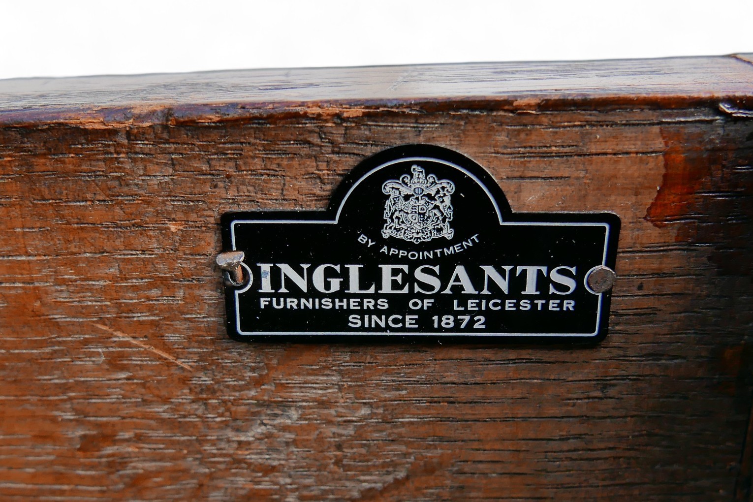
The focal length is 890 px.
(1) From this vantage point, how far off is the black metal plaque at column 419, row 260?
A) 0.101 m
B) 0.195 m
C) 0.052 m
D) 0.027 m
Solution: A)
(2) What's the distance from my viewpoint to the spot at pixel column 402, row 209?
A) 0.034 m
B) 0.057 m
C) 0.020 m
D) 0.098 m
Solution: D)
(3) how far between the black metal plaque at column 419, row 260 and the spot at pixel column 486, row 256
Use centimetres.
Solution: 0.8 cm
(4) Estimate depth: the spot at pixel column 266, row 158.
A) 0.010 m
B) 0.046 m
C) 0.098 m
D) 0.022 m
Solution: C)
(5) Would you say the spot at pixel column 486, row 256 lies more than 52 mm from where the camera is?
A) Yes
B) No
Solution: A)
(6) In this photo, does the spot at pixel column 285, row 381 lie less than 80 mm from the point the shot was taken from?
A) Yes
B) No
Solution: B)
